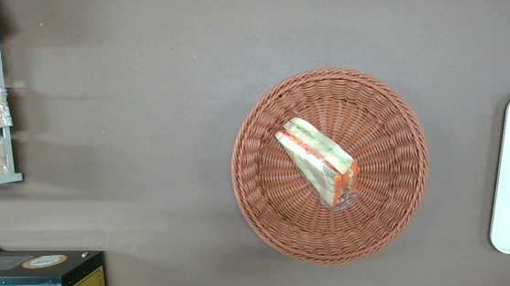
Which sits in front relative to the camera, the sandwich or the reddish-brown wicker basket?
the sandwich
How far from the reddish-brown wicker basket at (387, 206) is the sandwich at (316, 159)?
approximately 16.7 centimetres
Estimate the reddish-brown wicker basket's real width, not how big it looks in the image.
approximately 29.4 centimetres
